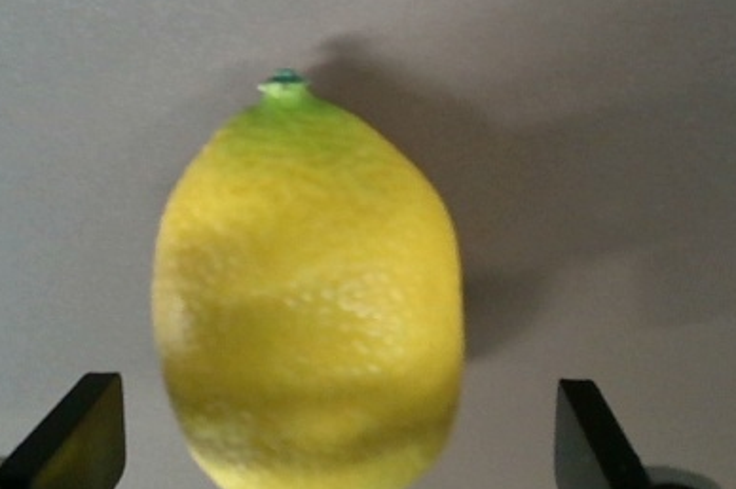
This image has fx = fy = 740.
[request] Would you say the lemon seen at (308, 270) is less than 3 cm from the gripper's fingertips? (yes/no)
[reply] No
